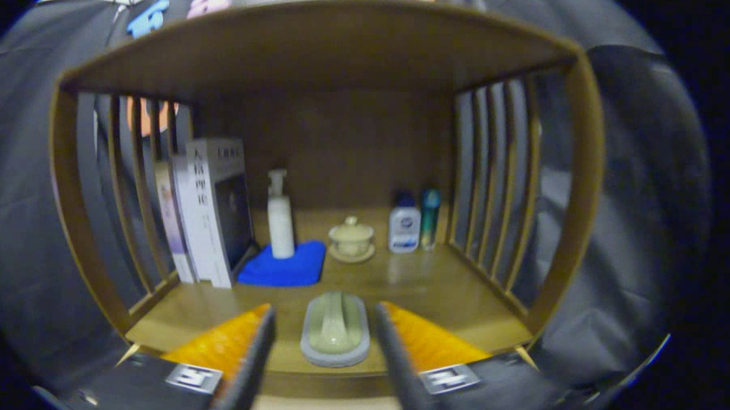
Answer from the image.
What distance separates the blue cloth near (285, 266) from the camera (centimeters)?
Roughly 41.9 cm.
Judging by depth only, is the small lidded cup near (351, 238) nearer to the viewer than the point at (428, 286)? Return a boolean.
False
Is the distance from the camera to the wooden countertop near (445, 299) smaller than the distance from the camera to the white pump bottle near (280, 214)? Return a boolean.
True
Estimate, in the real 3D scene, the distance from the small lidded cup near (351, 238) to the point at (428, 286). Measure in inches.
Roughly 6.5 in.
